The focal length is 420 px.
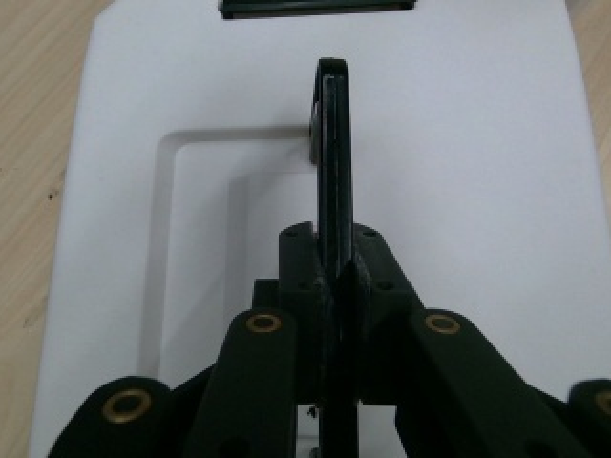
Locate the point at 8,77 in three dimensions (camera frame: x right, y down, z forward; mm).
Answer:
(-163, -83, 220)

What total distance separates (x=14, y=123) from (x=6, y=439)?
15.7cm

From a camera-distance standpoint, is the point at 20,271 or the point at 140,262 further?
the point at 20,271

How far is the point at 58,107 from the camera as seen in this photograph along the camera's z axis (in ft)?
0.703

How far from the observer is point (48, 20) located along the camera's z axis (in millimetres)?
227

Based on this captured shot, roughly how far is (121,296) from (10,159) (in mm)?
147

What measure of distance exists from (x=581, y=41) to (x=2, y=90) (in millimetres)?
302

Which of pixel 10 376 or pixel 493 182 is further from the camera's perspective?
pixel 10 376

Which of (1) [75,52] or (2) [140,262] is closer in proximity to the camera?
(2) [140,262]

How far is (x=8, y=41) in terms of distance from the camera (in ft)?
0.738

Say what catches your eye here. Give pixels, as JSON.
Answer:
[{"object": "lid", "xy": [480, 191]}]

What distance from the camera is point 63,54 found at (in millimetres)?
221

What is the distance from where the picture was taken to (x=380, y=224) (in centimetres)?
11.9

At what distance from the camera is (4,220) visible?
202 millimetres

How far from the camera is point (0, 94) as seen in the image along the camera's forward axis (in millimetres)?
218

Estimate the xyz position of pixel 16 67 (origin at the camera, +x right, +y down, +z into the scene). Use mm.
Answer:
(-160, -89, 221)

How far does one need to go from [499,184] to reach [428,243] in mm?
26

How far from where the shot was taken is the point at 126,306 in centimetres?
11.7
